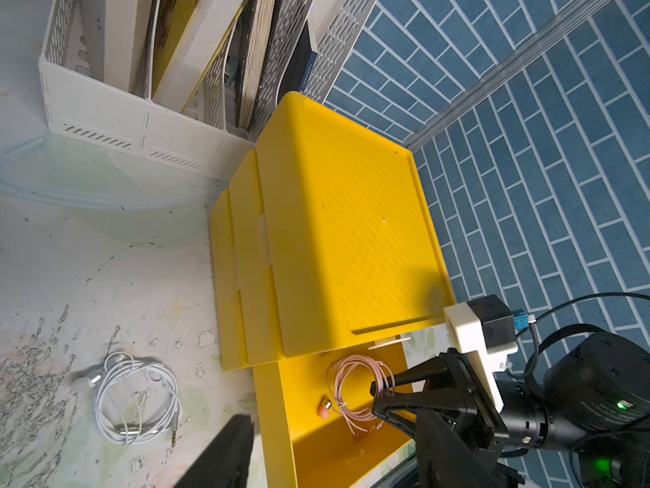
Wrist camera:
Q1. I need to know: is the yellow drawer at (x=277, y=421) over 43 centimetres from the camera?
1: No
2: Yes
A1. 1: No

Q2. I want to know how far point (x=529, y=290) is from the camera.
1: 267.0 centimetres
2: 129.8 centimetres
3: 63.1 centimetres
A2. 3: 63.1 centimetres

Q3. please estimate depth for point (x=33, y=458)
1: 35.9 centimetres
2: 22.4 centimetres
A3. 2: 22.4 centimetres

